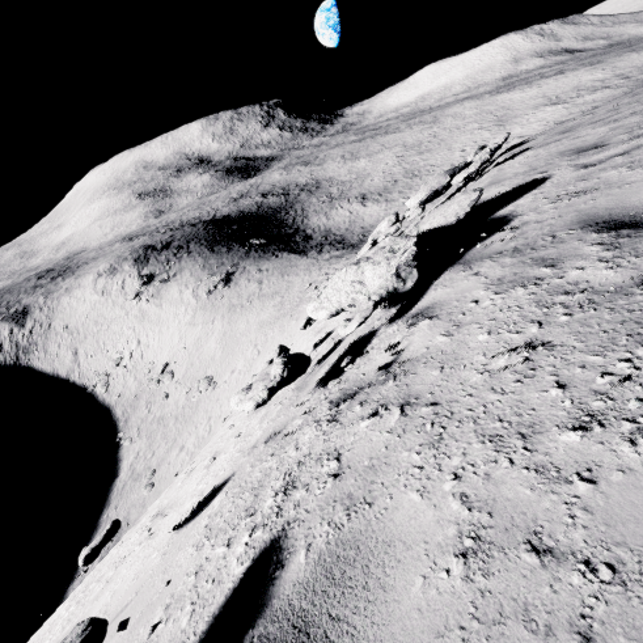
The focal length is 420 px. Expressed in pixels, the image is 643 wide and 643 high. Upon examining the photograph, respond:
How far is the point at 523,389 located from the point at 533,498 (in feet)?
2.44

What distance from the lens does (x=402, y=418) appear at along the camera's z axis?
2645 mm

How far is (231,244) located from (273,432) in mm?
65767

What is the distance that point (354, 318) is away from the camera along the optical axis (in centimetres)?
454

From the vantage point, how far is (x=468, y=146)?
232 feet

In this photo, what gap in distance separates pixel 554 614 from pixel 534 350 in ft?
5.17

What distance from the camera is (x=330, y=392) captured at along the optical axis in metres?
4.43

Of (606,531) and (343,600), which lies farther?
(343,600)

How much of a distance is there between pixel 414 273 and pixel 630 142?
4140 millimetres

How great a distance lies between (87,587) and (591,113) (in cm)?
1554

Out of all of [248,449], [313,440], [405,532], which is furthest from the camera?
[248,449]

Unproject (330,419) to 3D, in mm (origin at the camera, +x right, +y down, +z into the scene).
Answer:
(86, 835, 3630)

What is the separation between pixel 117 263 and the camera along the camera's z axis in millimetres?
70632

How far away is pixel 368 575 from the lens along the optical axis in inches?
70.5

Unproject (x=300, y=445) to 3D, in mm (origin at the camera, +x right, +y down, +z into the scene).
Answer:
(-173, 1075, 3712)

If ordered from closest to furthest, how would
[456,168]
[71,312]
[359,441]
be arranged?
[359,441] < [456,168] < [71,312]

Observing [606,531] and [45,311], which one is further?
[45,311]

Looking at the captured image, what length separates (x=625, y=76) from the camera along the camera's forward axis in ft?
202

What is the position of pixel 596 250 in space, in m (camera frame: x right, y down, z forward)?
(2.29, -0.59, 3.33)

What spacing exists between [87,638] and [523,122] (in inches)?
3174

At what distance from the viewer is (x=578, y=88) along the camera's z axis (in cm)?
6712

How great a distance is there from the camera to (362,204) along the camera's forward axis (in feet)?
233

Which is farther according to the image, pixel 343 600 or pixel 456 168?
pixel 456 168
